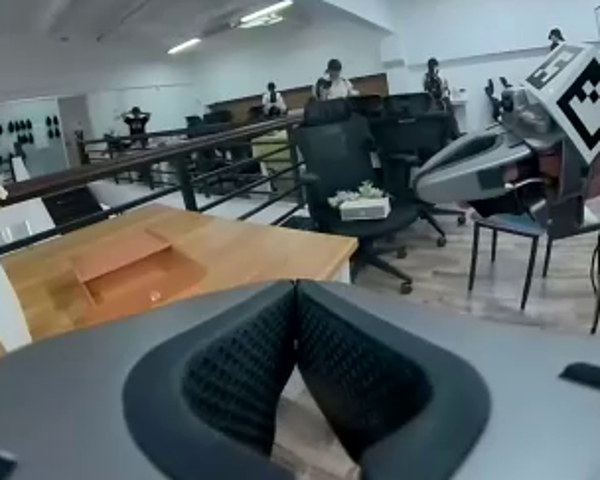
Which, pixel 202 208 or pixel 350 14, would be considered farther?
pixel 350 14

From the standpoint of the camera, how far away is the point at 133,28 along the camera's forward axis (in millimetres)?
4906

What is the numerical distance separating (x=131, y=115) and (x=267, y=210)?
4.50 m

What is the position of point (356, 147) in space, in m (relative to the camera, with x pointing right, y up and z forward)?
(0.435, 0.687, 2.173)

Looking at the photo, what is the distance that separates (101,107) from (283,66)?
13.619ft

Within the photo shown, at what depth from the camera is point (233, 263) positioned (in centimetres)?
89.8

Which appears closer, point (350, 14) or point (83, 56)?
point (350, 14)

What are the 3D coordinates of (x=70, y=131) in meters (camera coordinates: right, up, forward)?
(-4.929, 1.951, 5.123)

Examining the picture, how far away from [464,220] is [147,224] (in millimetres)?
2639

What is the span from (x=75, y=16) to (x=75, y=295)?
638.4cm

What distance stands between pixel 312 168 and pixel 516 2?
5.30 m

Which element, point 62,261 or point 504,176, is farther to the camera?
point 62,261

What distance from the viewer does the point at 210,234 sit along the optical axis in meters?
1.08

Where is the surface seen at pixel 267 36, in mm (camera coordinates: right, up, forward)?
(-731, 4352, 5418)

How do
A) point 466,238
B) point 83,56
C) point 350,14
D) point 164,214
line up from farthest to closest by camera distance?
point 83,56
point 350,14
point 466,238
point 164,214

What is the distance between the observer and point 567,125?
175 millimetres

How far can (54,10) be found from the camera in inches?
132.35

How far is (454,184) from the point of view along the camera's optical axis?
0.796 ft

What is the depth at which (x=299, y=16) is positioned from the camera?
4994 millimetres

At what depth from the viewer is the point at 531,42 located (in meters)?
3.73

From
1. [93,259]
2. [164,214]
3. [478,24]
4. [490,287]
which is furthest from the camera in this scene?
[478,24]

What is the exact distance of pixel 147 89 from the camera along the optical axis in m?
5.65

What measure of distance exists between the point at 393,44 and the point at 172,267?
19.579ft
